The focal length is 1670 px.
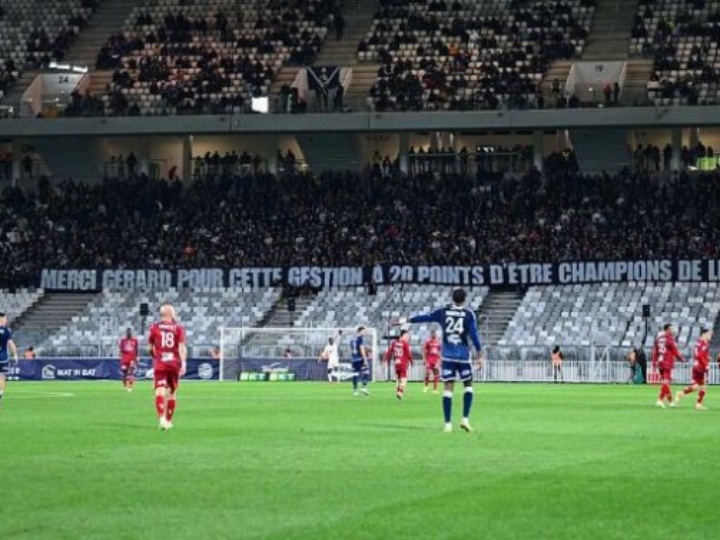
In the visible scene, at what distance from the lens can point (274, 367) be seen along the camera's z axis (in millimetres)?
68295

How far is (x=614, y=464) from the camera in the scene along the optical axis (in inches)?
858

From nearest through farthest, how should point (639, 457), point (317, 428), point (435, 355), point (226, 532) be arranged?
point (226, 532) < point (639, 457) < point (317, 428) < point (435, 355)

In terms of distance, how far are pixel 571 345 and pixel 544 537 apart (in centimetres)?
5383

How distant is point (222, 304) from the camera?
7812cm

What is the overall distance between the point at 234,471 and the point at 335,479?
1476 millimetres

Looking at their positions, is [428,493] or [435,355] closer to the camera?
[428,493]

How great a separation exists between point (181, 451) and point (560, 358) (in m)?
44.7

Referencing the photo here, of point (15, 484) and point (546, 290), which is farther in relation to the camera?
point (546, 290)

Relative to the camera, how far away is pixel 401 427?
30.0m

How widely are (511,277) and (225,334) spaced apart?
44.3 feet

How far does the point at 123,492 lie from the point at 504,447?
8.15 metres

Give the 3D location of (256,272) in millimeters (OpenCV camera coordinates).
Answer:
(-4875, 136, 79270)

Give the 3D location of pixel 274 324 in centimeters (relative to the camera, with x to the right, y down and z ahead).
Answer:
(-392, 248, 7643)

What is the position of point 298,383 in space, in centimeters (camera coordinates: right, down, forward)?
(-233, 428, 6336)

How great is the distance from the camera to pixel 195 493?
17.7m

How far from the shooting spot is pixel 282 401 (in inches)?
1686

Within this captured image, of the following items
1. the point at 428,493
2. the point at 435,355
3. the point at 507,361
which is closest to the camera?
the point at 428,493

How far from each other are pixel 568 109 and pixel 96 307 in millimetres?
24309

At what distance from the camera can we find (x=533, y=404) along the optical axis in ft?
136

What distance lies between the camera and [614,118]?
7841 cm

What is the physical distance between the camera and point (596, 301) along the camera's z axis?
7246cm
